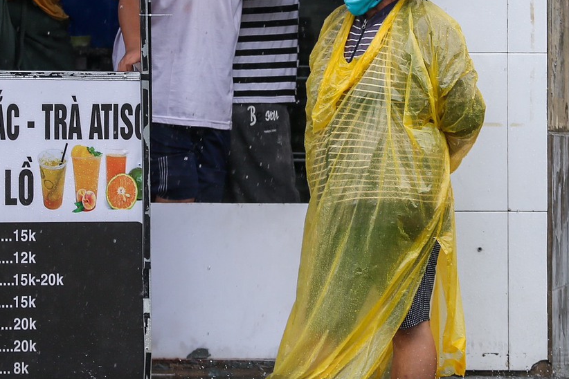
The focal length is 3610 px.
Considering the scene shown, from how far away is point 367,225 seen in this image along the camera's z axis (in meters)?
12.3

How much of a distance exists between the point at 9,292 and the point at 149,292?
475mm

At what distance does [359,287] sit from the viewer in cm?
1229

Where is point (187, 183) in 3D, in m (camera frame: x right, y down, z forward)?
(-0.37, -0.02, 13.74)

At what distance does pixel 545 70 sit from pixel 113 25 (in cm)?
235

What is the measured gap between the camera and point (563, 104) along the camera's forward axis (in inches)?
582

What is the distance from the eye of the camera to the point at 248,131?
14.1m

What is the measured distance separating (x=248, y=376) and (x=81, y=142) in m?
1.30

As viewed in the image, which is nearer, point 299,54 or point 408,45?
point 408,45

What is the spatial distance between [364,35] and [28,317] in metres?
1.53

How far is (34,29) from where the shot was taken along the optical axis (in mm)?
14159

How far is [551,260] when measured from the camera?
13.6 metres

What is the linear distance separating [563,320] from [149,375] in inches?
111

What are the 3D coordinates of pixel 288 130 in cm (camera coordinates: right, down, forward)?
(2, -23, 1425)

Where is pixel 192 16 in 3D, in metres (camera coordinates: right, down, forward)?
(-0.35, -0.65, 13.66)

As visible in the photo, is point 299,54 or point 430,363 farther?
point 299,54

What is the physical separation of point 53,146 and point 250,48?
74.9 inches

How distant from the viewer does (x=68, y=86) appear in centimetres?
1241

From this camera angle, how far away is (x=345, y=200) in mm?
12370

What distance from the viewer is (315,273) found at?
491 inches
